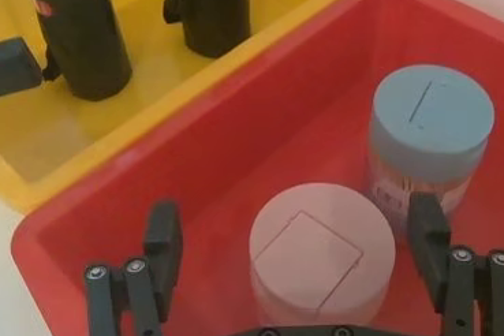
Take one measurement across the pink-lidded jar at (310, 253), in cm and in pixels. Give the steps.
Real size ≈ 4.7 cm
Edge pixels: (250, 253), (395, 253)
Size in the image = 395 - 250 = 145 px
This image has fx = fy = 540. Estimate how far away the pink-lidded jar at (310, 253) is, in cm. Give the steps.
Distance from the camera = focal length × real size / size in the image = 540 × 4.7 / 145 = 17.5 cm
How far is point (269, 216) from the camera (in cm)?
18.5
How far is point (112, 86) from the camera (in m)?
0.333
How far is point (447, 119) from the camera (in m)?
0.212
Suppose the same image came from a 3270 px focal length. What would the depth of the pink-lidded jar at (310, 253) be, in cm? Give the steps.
Distance from the camera = focal length × real size / size in the image = 3270 × 4.7 / 145 = 106.0 cm
